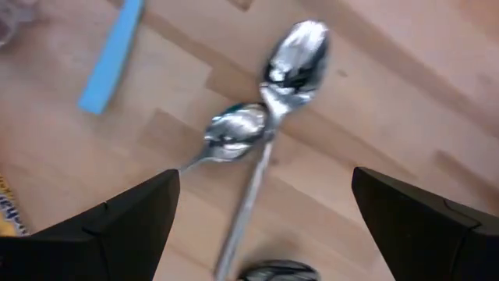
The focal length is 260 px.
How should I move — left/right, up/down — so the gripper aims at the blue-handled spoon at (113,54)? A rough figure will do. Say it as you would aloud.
Left by ten centimetres; up by five centimetres.

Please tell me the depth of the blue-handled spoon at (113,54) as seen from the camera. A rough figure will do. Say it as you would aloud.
Sixteen centimetres.

